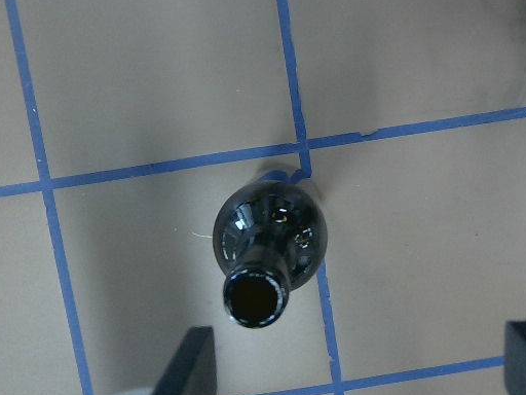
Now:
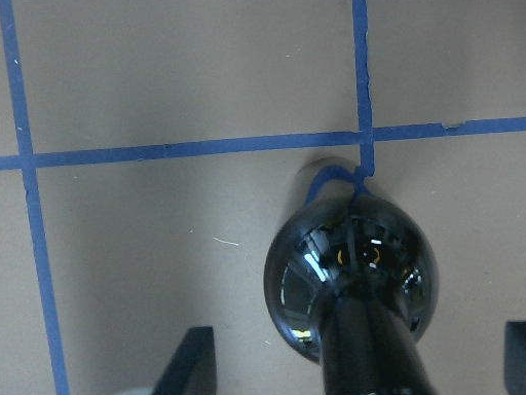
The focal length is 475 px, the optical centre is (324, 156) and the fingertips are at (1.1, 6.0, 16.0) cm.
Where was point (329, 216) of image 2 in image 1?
[253, 195]
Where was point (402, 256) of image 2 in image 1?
[299, 219]
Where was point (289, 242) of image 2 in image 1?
[225, 214]
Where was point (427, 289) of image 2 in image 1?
[317, 241]
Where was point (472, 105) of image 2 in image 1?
[381, 116]
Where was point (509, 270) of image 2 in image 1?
[423, 241]
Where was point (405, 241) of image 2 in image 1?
[303, 210]
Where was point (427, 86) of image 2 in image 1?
[346, 105]
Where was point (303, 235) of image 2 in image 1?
[235, 208]
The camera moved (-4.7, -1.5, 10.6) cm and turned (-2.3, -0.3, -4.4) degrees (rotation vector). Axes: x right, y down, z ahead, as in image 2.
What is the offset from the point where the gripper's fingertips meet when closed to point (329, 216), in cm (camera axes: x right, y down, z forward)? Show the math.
Same point in image 1: (253, 195)
Lens distortion: small
With the camera's turn undone = (253, 195) rotated by (2.3, 0.3, 4.4) degrees = (254, 170)
Disparity in x = 254 - 329 = -75 px
Pixels from centre = 254 - 324 = -70 px
Depth = (focal length * move right - pixels from centre * move ahead) / disparity = (475 * (-4.7) - (-70) * 10.6) / (-75) = (-2232.5 - (-742)) / (-75) = -1490.5 / (-75) = 19.9 cm
Right of the camera = (x - centre x) * depth / focal length = (329 - 324) * 19.9 / 475 = 0.2 cm
Down from the camera = (y - centre y) * depth / focal length = (216 - 156) * 19.9 / 475 = 2.5 cm
Offset = (right, down, depth) - fingertips = (0.2, 2.5, 19.9) - (1.1, 6.0, 16.0) = (-0.9, -3.5, 3.9) cm
Is that point where the fingertips would close? no
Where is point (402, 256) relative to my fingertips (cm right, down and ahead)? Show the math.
Same point in image 1: (299, 219)
Lens distortion: small
With the camera's turn undone = (299, 219) rotated by (2.3, 0.3, 4.4) degrees = (298, 198)
Disparity in x = 298 - 402 = -104 px
Pixels from centre = 298 - 324 = -26 px
Depth = (focal length * move right - pixels from centre * move ahead) / disparity = (475 * (-4.7) - (-26) * 10.6) / (-104) = (-2232.5 - (-275.6)) / (-104) = -1956.9 / (-104) = 18.8 cm
Right of the camera = (x - centre x) * depth / focal length = (402 - 324) * 18.8 / 475 = 3.1 cm
Down from the camera = (y - centre y) * depth / focal length = (256 - 156) * 18.8 / 475 = 4.0 cm
Offset = (right, down, depth) - fingertips = (3.1, 4.0, 18.8) - (1.1, 6.0, 16.0) = (2.0, -2.0, 2.8) cm
Is that point where the fingertips would close? no
